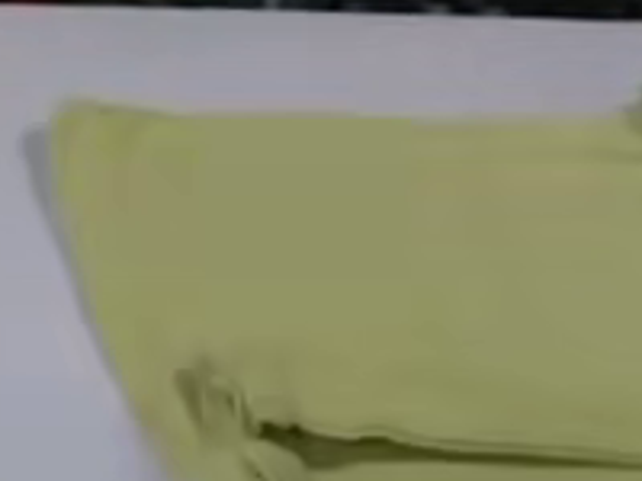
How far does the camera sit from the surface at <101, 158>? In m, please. Roughly 0.390 m from the viewpoint.
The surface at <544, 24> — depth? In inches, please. Approximately 24.4 in.
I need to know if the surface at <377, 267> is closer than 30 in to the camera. yes
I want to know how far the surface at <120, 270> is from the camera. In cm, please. Depth: 32.9 cm.
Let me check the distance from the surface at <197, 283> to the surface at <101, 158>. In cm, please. Around 8.5 cm, point to point.
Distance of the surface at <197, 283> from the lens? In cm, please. 33.1 cm.
